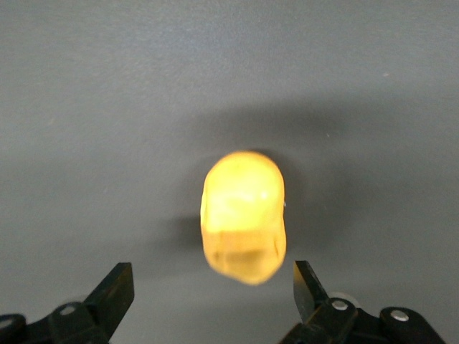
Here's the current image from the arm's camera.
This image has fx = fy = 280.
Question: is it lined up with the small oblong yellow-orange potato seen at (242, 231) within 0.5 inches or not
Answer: No.

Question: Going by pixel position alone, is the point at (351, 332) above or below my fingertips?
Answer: Below.

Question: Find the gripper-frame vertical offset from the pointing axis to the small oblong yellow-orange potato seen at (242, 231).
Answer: Up: 1.1 inches.

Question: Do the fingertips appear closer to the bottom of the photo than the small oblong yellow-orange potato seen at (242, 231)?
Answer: Yes.

